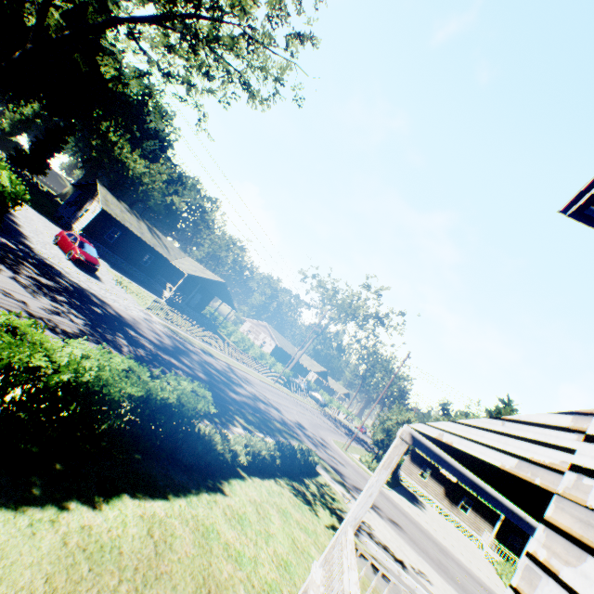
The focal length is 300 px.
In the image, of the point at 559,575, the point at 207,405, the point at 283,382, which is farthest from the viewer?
the point at 283,382

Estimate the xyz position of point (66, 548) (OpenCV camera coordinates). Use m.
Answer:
(-3.29, 3.58, 4.23)

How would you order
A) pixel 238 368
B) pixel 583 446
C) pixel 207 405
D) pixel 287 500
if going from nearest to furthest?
pixel 583 446 < pixel 207 405 < pixel 287 500 < pixel 238 368

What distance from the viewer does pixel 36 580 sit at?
3.68 metres

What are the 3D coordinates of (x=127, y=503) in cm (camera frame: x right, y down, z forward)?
(-323, 394, 566)

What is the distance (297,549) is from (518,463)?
314 inches

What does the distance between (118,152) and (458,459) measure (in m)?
79.4

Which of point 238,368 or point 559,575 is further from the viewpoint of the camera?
point 238,368

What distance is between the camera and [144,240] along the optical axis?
3544 centimetres

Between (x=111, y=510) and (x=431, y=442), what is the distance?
635cm

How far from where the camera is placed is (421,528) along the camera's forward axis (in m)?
21.6

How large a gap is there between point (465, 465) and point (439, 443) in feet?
3.52

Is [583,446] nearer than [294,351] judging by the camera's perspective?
Yes

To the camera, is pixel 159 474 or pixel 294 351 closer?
pixel 159 474

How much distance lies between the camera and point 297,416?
2833 centimetres

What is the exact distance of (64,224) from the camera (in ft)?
113

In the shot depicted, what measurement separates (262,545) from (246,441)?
3527 mm

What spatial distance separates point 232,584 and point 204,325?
3704 centimetres

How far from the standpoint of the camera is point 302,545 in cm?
858

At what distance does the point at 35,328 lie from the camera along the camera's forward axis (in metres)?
5.15

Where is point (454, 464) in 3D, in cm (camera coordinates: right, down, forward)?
(343, 365, 647)

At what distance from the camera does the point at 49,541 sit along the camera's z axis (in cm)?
416

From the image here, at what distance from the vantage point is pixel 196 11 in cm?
1636
